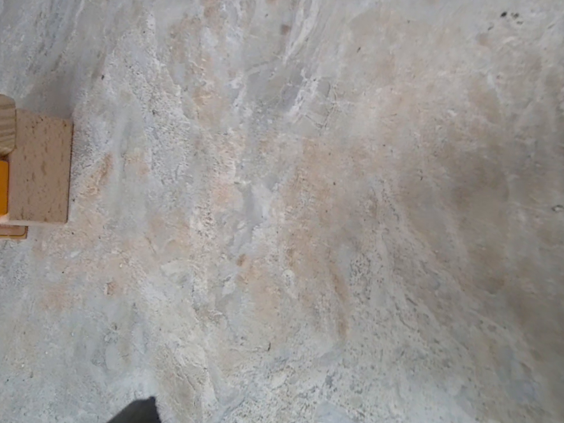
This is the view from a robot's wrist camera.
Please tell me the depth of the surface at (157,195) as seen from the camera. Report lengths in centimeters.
23.3 centimeters
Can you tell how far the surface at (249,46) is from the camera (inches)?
7.8 inches
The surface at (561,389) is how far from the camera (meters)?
0.107 meters
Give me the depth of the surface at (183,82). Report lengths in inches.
9.0 inches
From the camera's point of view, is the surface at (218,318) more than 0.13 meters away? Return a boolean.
True
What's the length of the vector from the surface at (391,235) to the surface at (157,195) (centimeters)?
13.2 centimeters
